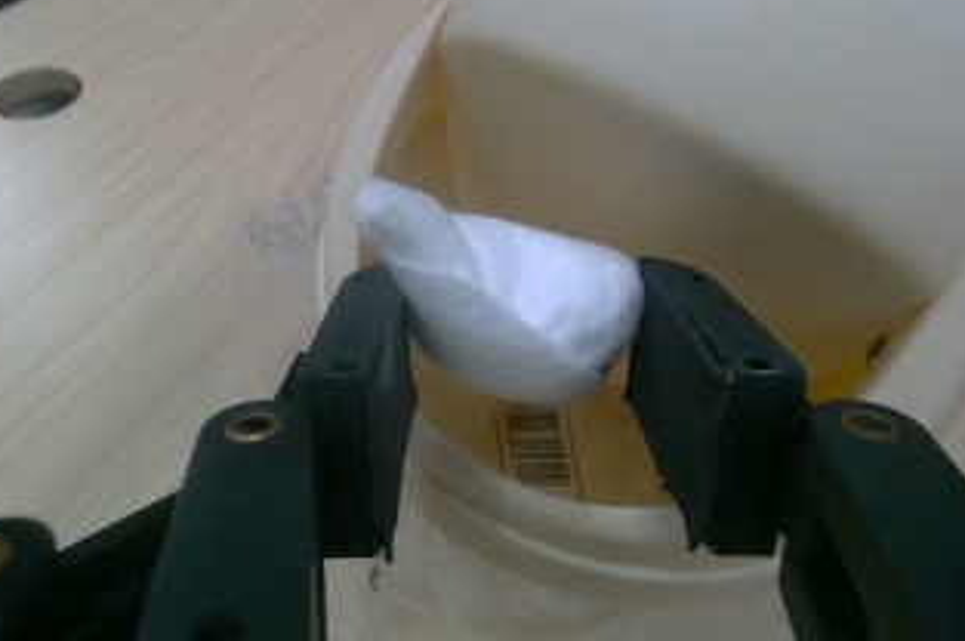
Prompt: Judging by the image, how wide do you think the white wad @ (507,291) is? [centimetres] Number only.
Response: 2.4

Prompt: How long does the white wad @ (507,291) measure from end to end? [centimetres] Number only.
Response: 3.5

